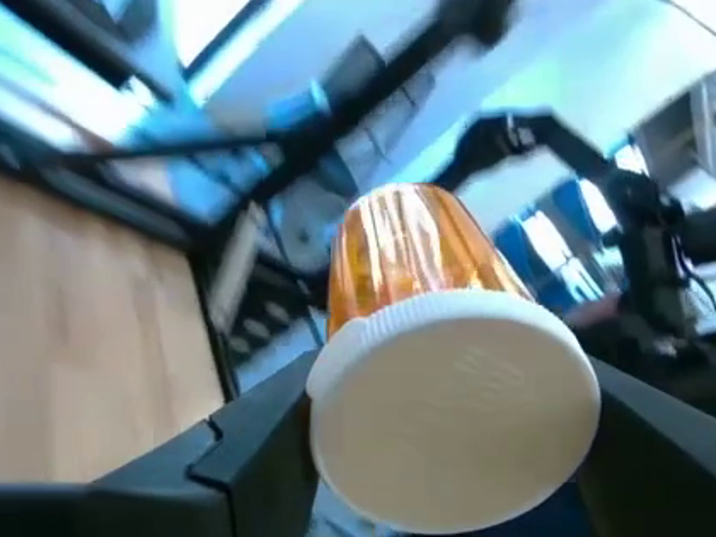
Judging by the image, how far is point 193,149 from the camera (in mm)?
618

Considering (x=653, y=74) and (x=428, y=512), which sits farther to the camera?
(x=653, y=74)

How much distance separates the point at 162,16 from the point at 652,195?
0.872 metres

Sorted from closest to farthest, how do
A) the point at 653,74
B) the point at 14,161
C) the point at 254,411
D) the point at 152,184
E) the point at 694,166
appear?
the point at 254,411 < the point at 14,161 < the point at 152,184 < the point at 653,74 < the point at 694,166

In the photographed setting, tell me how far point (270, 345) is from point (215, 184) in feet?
0.905

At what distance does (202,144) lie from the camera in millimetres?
617

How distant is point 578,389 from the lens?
0.083m

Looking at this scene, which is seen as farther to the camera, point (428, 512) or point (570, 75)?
point (570, 75)

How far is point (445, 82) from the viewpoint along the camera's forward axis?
123.90 inches

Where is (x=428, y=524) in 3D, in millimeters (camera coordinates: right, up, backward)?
(12, -44, -93)

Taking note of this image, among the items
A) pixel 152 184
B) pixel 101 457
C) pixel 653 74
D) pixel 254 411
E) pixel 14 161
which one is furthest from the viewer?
pixel 653 74

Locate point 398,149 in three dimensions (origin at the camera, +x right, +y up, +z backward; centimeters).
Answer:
(24.6, 72.2, -335.3)

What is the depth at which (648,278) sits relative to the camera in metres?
0.548

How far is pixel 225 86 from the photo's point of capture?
124.34 inches

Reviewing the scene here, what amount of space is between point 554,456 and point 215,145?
592 mm

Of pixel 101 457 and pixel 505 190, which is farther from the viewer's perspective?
pixel 505 190

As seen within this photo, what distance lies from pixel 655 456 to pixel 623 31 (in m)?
3.459

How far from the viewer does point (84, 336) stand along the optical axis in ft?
1.635

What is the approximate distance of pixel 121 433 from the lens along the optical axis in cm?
46.3

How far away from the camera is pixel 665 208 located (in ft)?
1.821

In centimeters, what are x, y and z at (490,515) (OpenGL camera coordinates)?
(2.3, -4.2, -9.2)

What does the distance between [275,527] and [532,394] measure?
4.2 cm

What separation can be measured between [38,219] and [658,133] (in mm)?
4675
